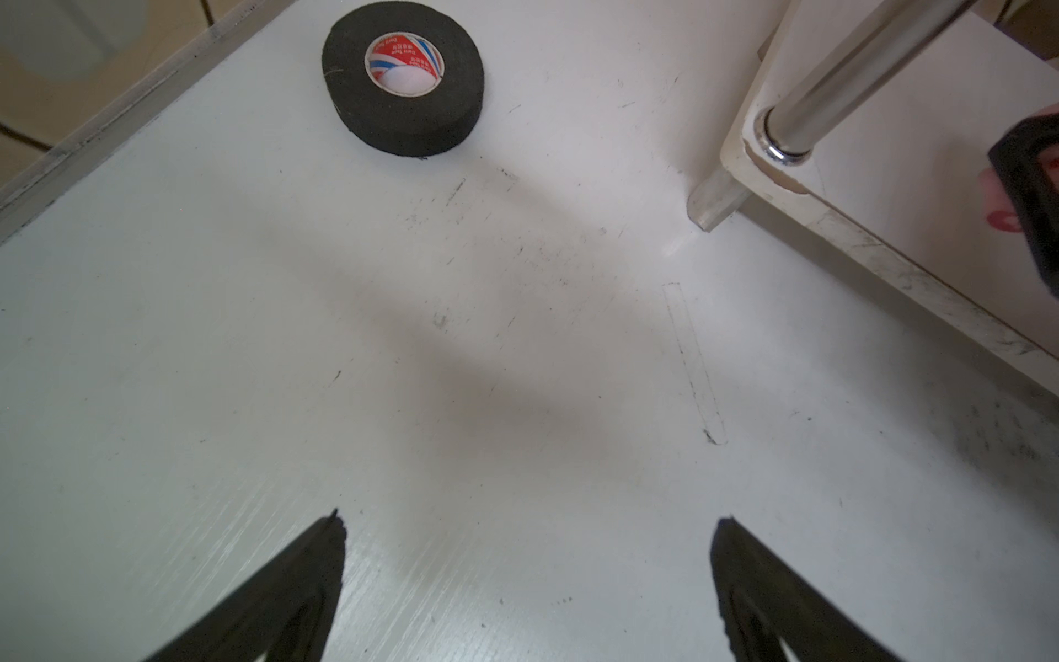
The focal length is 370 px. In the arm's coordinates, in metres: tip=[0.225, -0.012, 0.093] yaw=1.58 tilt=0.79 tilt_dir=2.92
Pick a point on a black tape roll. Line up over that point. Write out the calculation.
Black tape roll: pixel (402, 79)
Where the gripper would land: (488, 497)
Offset right in the picture: about -0.060 m
Offset up in the picture: about 0.226 m
Picture right, in the arm's axes = (cos(yaw), sin(yaw)) = (cos(1.58), sin(1.58)) = (-0.009, 1.000)
Picture up, in the arm's axes = (-sin(yaw), cos(yaw)) = (-1.000, -0.009)
Move = offset right * picture right + offset up * picture up = -0.060 * (-0.009, 1.000) + 0.226 * (-1.000, -0.009) = (-0.225, -0.062) m
Target = tip + move = (0.225, -0.012) + (-0.225, -0.062) = (0.000, -0.074) m
Length of the move = sqrt((-0.225)^2 + (-0.062)^2) = 0.233 m
Already lined up (within 0.02 m)? 0.233 >= 0.02, so no
